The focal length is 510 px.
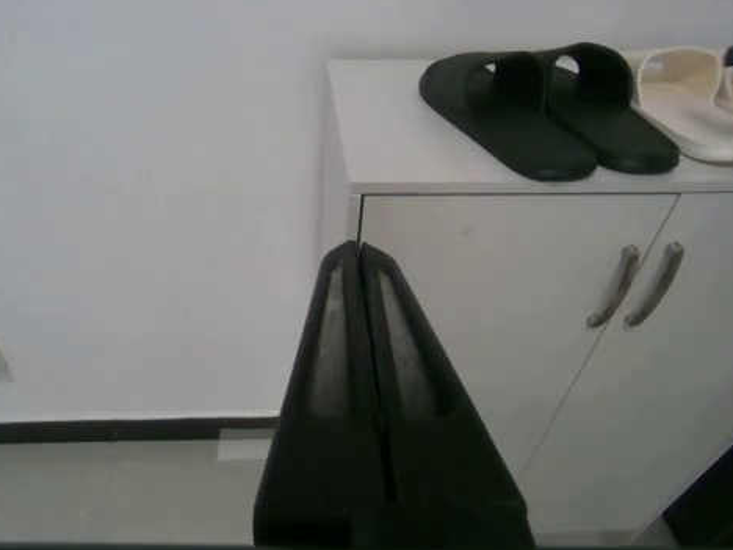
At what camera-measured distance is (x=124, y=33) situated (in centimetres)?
47.9

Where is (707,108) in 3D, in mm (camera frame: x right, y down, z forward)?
(270, -132, 433)

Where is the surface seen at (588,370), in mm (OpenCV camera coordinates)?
(207, 90, 502)

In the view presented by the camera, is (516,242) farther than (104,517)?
No

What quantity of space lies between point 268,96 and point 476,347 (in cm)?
33.6

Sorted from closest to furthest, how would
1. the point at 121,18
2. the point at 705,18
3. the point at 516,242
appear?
the point at 516,242
the point at 121,18
the point at 705,18

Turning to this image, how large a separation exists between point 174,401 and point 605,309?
27.24 inches

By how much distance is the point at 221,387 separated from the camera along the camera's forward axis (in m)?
0.836

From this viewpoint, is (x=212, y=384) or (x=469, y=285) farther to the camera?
(x=212, y=384)

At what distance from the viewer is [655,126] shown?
1.369 ft

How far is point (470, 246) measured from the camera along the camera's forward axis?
374 mm

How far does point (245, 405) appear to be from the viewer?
87.2 cm

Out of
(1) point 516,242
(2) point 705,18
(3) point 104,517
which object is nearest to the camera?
(1) point 516,242

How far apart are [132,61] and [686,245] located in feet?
1.721

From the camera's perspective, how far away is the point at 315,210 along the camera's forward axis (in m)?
0.635

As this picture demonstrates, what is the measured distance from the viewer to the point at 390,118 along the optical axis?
1.344ft

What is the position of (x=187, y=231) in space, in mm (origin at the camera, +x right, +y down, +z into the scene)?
(-229, -56, 629)

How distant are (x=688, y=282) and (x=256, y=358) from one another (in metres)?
0.579

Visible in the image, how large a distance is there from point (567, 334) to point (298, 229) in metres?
0.342

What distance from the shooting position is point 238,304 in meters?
0.719

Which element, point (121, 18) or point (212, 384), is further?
point (212, 384)

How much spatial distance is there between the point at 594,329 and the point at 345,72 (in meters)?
0.326

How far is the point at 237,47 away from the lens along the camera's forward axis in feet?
1.663
